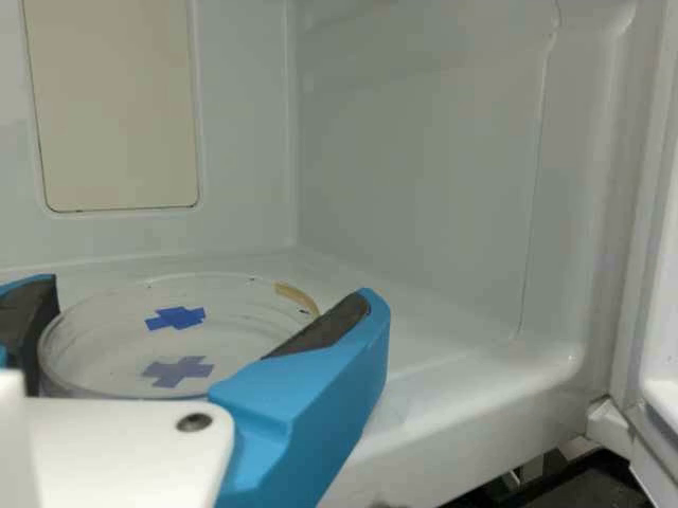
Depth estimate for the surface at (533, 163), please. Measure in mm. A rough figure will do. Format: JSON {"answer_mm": 197}
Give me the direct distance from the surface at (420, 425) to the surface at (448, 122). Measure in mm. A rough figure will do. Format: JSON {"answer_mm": 154}
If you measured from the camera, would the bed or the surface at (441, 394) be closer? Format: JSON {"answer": null}
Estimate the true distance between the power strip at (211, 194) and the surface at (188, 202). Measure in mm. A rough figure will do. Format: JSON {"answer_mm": null}
